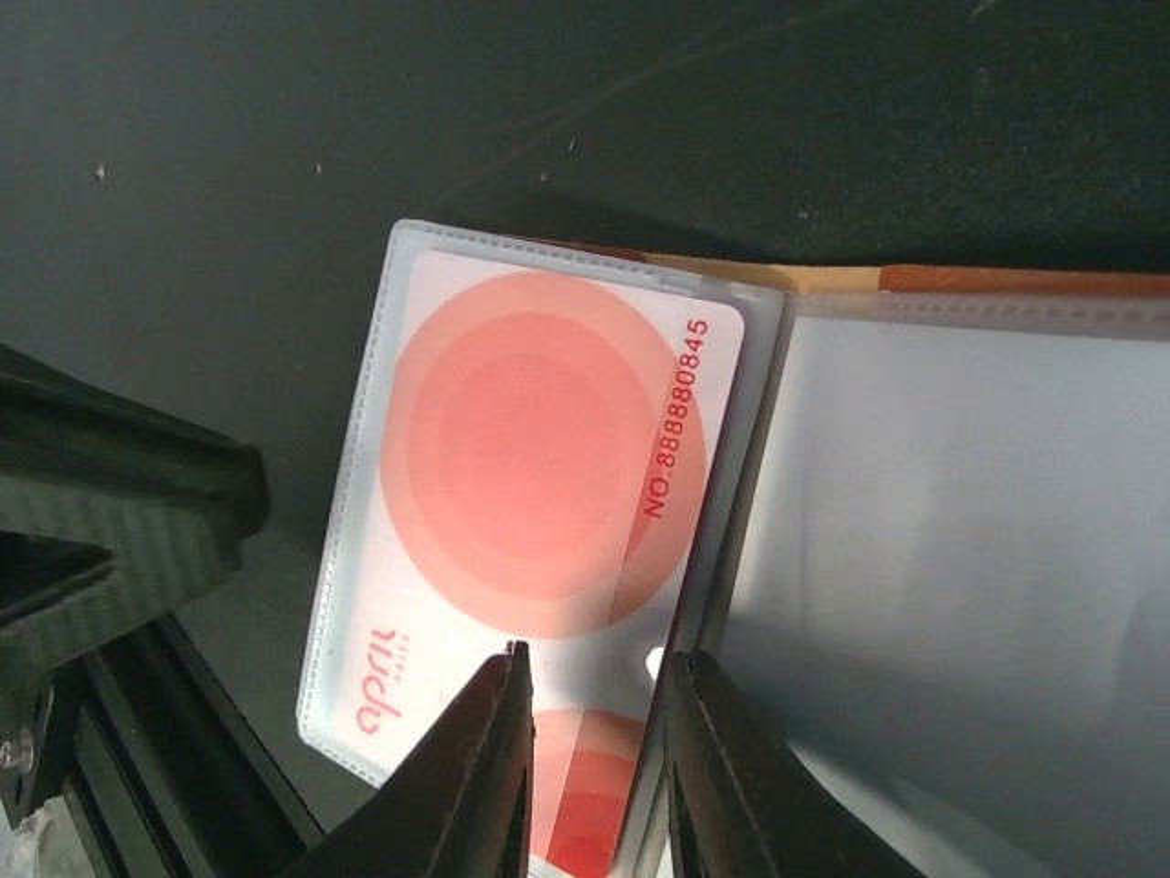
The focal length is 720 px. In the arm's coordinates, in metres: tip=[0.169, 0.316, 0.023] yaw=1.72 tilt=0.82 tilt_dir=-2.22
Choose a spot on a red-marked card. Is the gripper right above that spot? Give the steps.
Red-marked card: at (551, 476)
Spot straight below the gripper: (627, 680)
Offset right in the picture ≈ -0.010 m
Offset up in the picture ≈ 0.029 m
Picture right, in the arm's axes = (cos(yaw), sin(yaw)) = (cos(1.72), sin(1.72)) = (-0.149, 0.989)
Picture up, in the arm's axes = (-sin(yaw), cos(yaw)) = (-0.989, -0.149)
Move = offset right × picture right + offset up × picture up = -0.010 × (-0.149, 0.989) + 0.029 × (-0.989, -0.149) = (-0.027, -0.014) m
New position = tip + move = (0.169, 0.316) + (-0.027, -0.014) = (0.142, 0.302) m
Length of the move = √((-0.027)² + (-0.014)²) = 0.030 m
Lined up (within 0.02 m)? 0.030 ≥ 0.02, so no
